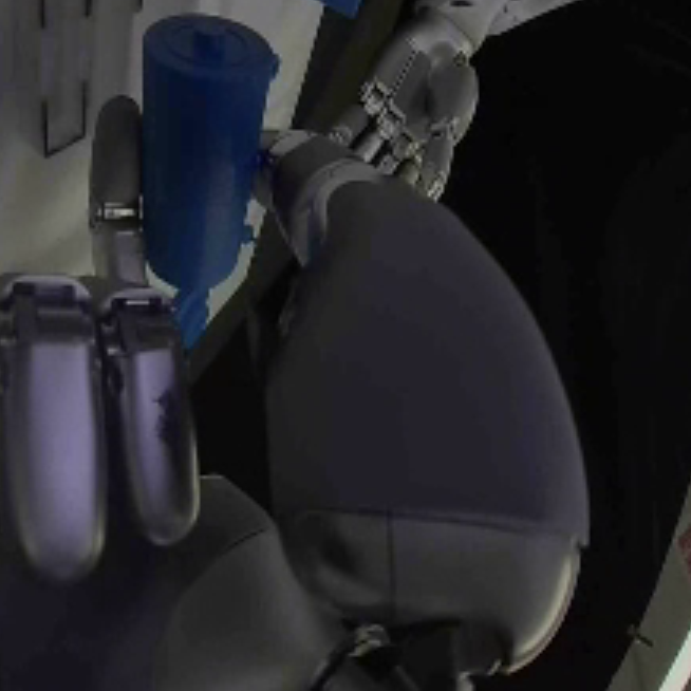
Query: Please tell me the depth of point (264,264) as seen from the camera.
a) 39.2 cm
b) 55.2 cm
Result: b) 55.2 cm
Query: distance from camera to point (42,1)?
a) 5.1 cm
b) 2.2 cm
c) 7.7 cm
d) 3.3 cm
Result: c) 7.7 cm
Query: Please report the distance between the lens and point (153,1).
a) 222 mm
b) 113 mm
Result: b) 113 mm
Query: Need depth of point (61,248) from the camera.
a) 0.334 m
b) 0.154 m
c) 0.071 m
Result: b) 0.154 m
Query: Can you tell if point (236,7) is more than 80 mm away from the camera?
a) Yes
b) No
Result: a) Yes
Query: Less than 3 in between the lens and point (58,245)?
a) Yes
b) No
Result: b) No
